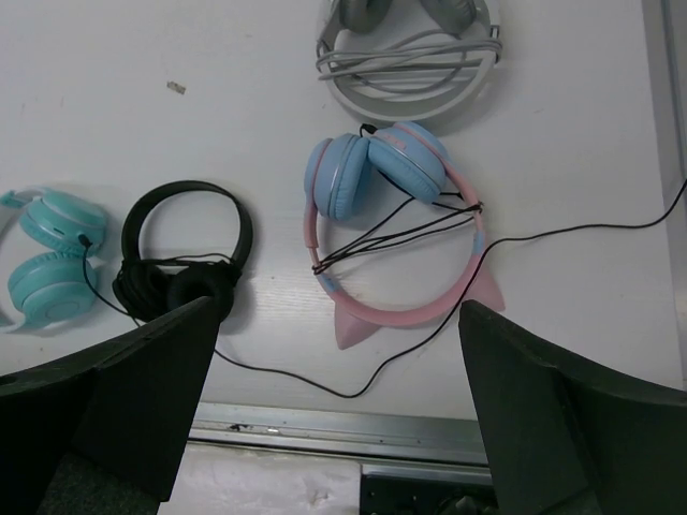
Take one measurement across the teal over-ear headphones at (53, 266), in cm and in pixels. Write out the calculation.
Actual span ≈ 14.7 cm
Opposite edges: (53, 190), (53, 322)
Apparent span = 322 − 190 = 132 px
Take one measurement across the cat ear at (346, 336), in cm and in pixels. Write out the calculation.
Actual span ≈ 3.6 cm
Opposite edges: (340, 347), (357, 317)
Apparent span = √((357 − 340)² + (347 − 317)²) = 34 px
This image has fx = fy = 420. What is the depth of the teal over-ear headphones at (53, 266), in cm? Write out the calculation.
Distance from the camera = focal length × actual span ÷ apparent span = 420 × 14.7 ÷ 132 = 46.8 cm
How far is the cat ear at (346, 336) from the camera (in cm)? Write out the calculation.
Distance from the camera = focal length × actual span ÷ apparent span = 420 × 3.6 ÷ 34 = 44.5 cm
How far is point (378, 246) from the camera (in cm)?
45.1
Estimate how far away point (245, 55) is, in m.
0.53
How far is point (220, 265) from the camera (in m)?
0.45
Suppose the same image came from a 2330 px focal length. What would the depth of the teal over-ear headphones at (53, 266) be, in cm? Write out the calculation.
Distance from the camera = focal length × actual span ÷ apparent span = 2330 × 14.7 ÷ 132 = 259.5 cm
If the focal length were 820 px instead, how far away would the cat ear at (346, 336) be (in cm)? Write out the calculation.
Distance from the camera = focal length × actual span ÷ apparent span = 820 × 3.6 ÷ 34 = 86.8 cm
